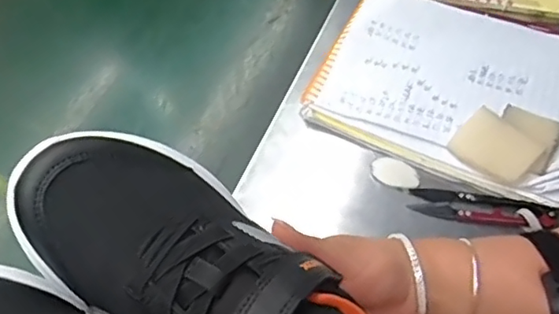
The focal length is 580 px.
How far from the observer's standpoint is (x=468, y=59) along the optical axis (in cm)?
51.6

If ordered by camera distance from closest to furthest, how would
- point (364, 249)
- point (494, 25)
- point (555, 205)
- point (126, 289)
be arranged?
point (126, 289), point (364, 249), point (555, 205), point (494, 25)

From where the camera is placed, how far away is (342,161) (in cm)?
48.0

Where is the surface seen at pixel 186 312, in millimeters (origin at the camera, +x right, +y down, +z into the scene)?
(-38, 63, 238)

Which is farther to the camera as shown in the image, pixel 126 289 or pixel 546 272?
pixel 546 272

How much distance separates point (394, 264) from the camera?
13.76 inches

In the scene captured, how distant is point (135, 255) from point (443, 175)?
0.932 ft

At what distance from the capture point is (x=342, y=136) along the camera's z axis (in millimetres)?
486

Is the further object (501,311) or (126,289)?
(501,311)

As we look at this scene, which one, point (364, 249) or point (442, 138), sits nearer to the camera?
point (364, 249)

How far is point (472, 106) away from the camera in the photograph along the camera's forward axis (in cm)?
49.5

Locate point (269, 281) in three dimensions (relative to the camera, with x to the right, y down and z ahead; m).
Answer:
(-0.004, 0.051, 0.242)

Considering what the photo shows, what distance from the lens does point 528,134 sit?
18.37 inches

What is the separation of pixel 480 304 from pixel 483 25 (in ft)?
0.907

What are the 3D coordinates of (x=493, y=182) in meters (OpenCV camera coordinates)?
(0.162, 0.019, 0.449)

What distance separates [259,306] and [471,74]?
356 mm

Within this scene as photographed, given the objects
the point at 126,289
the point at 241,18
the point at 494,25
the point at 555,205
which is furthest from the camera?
the point at 241,18

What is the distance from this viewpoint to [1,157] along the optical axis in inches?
21.01

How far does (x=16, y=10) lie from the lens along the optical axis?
632 millimetres

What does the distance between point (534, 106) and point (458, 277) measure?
0.653 feet

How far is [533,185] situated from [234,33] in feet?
1.019

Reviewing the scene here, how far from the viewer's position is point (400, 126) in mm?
482

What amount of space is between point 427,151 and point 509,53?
13.3 centimetres
